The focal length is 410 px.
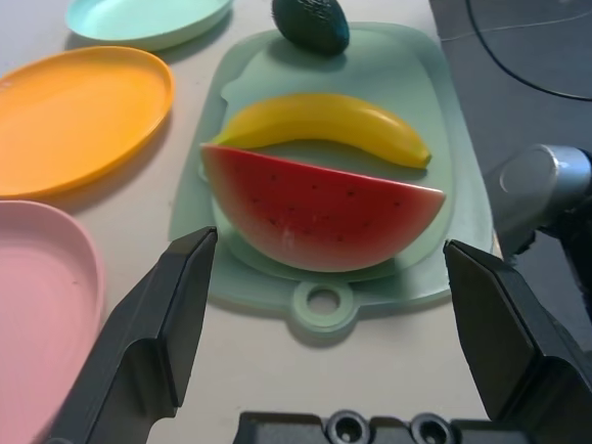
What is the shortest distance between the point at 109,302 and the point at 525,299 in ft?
0.787

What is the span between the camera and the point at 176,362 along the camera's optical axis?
0.087m

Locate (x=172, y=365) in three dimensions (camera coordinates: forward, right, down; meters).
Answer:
(0.084, -0.026, 0.030)

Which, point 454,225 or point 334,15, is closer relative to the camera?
point 454,225

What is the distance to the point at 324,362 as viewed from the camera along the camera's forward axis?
0.216 metres

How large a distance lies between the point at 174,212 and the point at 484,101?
163.6cm

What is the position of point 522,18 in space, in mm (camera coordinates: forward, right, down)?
(1924, 1085, -971)

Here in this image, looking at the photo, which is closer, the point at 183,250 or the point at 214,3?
the point at 183,250

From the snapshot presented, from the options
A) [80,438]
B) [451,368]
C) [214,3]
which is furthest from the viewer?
[214,3]

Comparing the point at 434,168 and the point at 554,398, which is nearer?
the point at 554,398

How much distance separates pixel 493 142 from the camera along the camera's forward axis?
4.822ft

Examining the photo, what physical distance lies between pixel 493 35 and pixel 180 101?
1.976m

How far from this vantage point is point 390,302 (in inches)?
8.99

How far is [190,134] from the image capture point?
0.349 meters

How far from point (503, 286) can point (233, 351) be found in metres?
0.167

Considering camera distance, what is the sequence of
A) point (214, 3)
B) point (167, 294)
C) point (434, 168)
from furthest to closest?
point (214, 3)
point (434, 168)
point (167, 294)

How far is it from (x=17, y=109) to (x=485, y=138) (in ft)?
4.850

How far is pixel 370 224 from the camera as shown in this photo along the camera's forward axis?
0.208 meters

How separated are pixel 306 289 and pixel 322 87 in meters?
0.211

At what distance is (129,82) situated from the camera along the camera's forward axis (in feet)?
1.305

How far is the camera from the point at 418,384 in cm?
20.1

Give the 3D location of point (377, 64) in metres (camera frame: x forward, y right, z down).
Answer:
(0.385, 0.078, -0.149)

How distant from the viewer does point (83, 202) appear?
31.3cm
